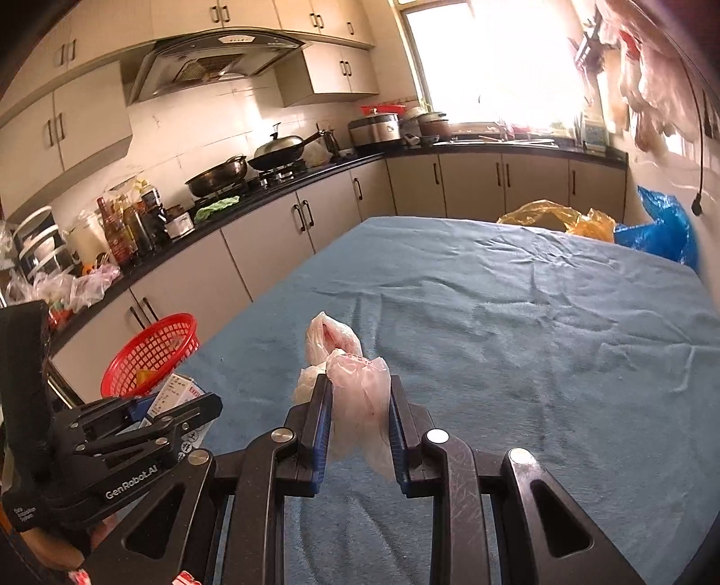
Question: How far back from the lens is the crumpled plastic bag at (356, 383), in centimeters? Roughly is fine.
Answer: 11

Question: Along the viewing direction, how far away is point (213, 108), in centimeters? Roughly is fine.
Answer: 109

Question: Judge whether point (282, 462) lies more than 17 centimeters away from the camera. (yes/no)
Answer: no

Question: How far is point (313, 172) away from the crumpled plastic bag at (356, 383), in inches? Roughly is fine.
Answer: 50

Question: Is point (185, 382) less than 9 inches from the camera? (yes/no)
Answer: yes

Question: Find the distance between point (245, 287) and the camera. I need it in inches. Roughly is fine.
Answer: 40

